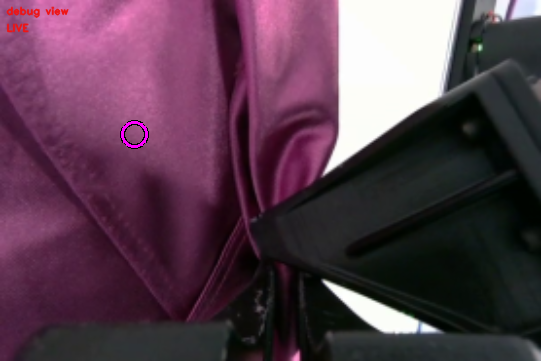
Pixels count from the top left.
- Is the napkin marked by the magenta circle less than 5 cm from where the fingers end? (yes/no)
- no
